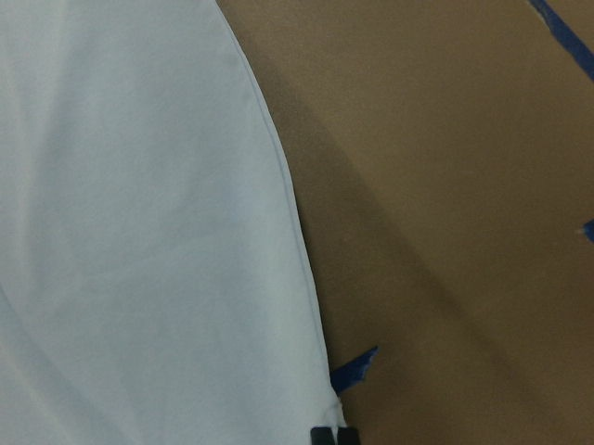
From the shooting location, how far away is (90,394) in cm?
22.8

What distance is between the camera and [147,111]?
264 millimetres

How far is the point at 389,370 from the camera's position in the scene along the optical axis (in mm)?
213

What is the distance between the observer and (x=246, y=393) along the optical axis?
21.8cm

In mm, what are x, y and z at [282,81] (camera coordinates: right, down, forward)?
(-9, -84, 258)

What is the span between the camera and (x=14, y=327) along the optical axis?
0.793ft

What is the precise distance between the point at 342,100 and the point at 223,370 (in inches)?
6.44

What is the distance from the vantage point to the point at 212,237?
0.239 metres

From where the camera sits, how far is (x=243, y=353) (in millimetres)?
223

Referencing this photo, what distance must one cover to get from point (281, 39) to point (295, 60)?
1.8cm

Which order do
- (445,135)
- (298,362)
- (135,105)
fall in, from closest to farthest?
(298,362), (445,135), (135,105)

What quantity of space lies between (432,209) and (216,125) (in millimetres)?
133

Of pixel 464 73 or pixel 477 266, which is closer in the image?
pixel 477 266

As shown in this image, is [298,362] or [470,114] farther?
[470,114]

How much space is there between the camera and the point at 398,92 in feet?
0.808

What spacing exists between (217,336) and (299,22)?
0.193m

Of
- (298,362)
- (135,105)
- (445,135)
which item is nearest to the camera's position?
(298,362)

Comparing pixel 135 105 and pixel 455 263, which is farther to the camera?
pixel 135 105

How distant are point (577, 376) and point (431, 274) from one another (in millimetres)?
81

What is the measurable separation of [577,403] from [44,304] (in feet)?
0.921

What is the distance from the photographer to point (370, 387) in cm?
21.2

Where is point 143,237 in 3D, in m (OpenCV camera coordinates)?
(-0.088, 0.010, 0.245)

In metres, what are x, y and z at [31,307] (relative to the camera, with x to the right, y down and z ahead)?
(-0.152, 0.049, 0.244)
